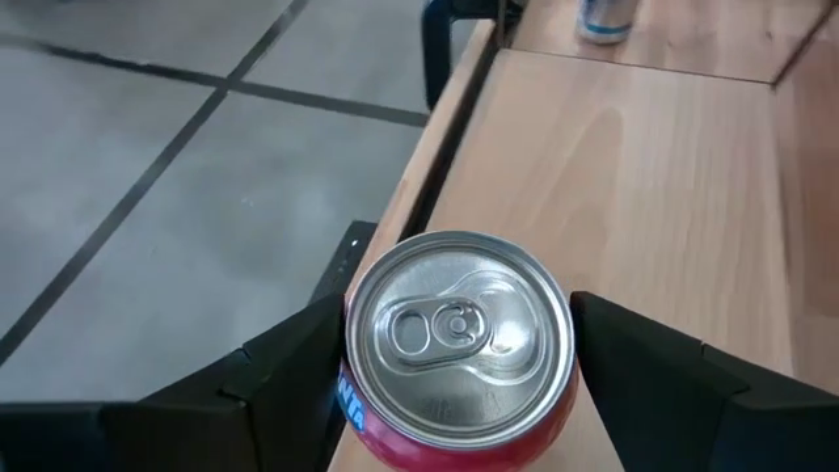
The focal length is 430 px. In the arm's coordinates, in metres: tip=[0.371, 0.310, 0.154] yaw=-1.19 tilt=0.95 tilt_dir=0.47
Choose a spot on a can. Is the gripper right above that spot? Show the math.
Can: pixel (458, 346)
Spot straight below the gripper: (461, 314)
Offset right in the image ≈ 0.000 m
Offset up in the image ≈ -0.014 m
Image right, in the arm's axes = (cos(yaw), sin(yaw)) = (cos(-1.19), sin(-1.19)) = (0.372, -0.928)
Image up, in the arm's axes = (-sin(yaw), cos(yaw)) = (0.928, 0.372)
Move = offset right · image right + offset up · image up = 0.000 · (0.372, -0.928) + (-0.014) · (0.928, 0.372) = (-0.013, -0.005) m
New position = tip + move = (0.371, 0.310) + (-0.013, -0.005) = (0.358, 0.305) m
Distance to move = √((-0.013)² + (-0.005)²) = 0.014 m
Lined up (within 0.02 m)? 0.014 < 0.02, so yes
